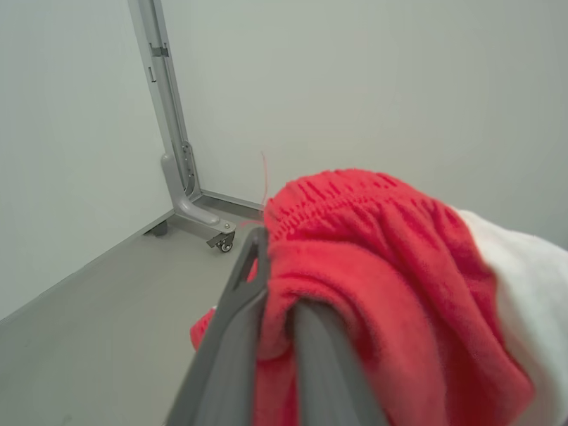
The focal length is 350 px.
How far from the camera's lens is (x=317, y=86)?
2.438 ft

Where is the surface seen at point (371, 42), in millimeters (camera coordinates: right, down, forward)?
(163, -318, 648)

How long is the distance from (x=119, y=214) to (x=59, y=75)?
0.343m

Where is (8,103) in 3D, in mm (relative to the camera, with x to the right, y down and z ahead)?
(-493, -196, 577)

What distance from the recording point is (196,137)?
994 mm

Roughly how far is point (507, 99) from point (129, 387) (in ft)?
2.791

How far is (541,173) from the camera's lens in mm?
622

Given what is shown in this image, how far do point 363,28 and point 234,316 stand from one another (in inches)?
27.37

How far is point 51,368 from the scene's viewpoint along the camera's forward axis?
677 mm

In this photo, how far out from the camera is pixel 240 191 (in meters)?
1.013

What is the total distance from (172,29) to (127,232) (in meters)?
0.531

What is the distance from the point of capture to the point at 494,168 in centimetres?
65.6

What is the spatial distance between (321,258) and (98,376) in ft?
2.475

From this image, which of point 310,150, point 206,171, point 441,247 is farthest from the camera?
point 206,171

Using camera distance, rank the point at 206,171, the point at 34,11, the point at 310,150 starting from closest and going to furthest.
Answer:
1. the point at 34,11
2. the point at 310,150
3. the point at 206,171

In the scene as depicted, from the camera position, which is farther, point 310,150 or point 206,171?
point 206,171

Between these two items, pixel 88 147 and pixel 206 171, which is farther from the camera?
pixel 206 171

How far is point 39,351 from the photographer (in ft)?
2.340

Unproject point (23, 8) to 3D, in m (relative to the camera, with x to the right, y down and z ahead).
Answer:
(-0.453, -0.357, 0.556)

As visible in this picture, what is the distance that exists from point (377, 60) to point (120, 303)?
78.3 centimetres

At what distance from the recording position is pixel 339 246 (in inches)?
3.62

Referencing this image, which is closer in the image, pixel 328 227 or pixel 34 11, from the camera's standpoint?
pixel 328 227

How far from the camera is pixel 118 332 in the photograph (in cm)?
74.5
